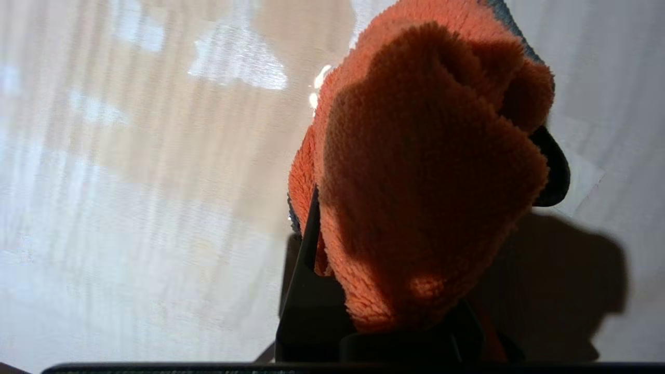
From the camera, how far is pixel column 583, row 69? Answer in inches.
4.5
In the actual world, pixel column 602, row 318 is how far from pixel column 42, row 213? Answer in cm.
26.5
